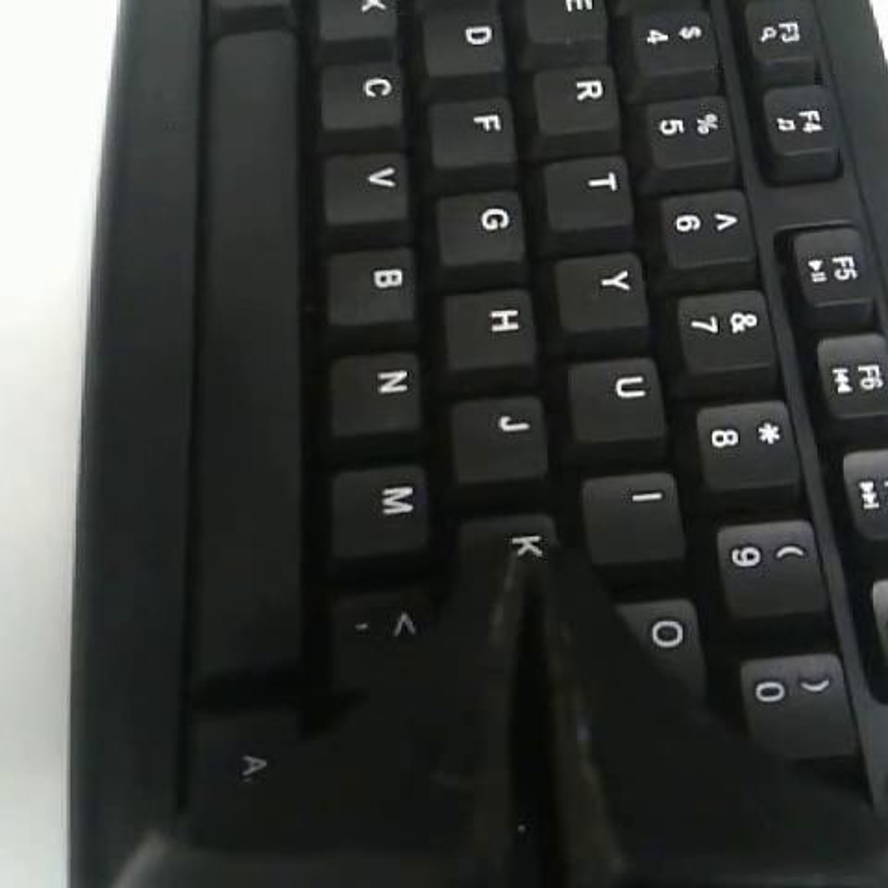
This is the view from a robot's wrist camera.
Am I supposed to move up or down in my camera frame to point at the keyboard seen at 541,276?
Up
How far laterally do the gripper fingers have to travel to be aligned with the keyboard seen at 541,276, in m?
0.003 m to the right
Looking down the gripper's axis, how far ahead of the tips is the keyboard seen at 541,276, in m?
About 0.049 m
